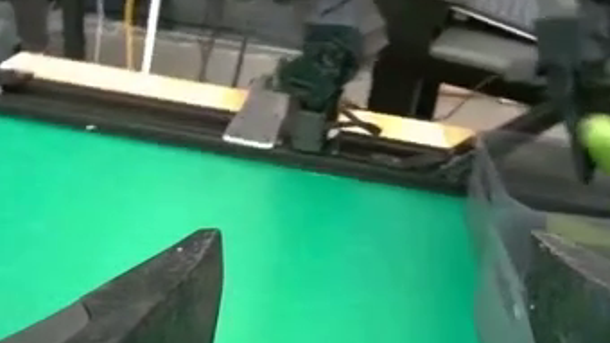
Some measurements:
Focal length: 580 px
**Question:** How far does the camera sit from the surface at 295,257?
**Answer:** about 476 mm

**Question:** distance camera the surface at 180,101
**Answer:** about 669 mm

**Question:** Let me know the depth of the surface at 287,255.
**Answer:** about 477 mm

